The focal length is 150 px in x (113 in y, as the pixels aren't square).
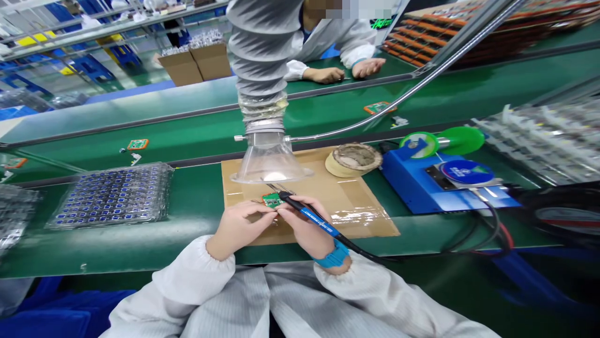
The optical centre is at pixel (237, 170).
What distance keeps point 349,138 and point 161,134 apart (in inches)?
46.41

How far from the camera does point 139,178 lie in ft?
1.535

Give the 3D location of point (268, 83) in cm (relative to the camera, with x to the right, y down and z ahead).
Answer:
(4.5, -16.7, 21.5)

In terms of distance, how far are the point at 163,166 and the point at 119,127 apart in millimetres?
418

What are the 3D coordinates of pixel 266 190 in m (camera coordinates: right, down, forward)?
(0.078, 0.066, 0.398)

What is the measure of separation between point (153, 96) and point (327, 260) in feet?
3.670

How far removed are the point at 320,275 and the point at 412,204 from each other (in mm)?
289

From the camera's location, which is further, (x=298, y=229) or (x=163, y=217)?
(x=163, y=217)

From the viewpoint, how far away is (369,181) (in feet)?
1.309

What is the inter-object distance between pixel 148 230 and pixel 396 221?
617 mm

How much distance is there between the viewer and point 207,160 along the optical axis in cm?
48.6

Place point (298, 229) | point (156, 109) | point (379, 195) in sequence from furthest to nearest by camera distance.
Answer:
point (156, 109) > point (379, 195) > point (298, 229)

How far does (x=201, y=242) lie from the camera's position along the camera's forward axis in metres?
0.283

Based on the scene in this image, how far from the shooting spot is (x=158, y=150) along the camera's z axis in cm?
60.8

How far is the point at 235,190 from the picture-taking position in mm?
416

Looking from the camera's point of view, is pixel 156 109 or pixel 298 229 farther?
pixel 156 109

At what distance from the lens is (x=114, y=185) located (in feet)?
1.513

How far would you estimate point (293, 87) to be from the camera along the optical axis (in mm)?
696

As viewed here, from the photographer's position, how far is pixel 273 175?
30.1 cm

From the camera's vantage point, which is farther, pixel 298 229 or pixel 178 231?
pixel 178 231

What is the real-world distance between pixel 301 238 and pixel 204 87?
0.956 metres

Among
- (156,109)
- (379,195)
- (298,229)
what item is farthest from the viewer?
(156,109)

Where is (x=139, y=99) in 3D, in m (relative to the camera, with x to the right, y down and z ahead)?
(-0.553, -0.531, 0.834)
